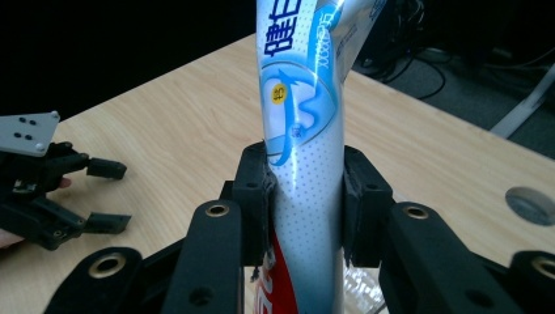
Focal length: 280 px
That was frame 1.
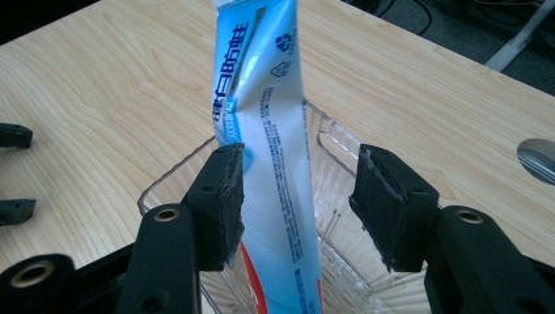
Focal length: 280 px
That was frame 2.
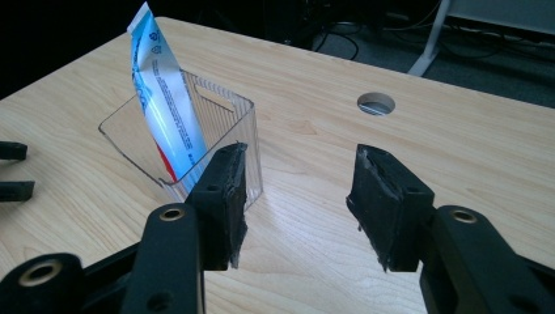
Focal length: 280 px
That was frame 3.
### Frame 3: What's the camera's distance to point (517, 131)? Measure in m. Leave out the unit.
0.333

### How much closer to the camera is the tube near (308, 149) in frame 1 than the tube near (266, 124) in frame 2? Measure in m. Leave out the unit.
0.034

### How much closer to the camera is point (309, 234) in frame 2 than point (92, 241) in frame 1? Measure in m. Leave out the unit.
0.168

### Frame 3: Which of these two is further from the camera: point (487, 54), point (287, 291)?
point (487, 54)

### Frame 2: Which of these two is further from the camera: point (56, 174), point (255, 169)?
point (56, 174)

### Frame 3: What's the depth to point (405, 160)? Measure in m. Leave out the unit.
0.319

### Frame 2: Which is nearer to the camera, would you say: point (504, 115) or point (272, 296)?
point (272, 296)

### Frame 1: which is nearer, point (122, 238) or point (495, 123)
point (122, 238)

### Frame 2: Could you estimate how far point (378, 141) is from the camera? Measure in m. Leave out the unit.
0.264

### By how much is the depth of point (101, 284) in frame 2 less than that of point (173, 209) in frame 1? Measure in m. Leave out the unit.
0.261

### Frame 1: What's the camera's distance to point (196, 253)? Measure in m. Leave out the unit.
0.059

